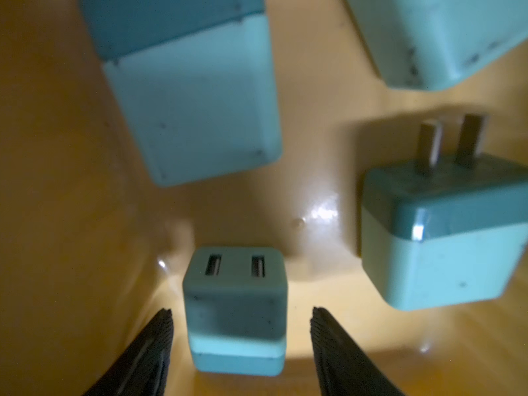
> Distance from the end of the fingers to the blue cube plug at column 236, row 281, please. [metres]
0.023 metres, roughly.
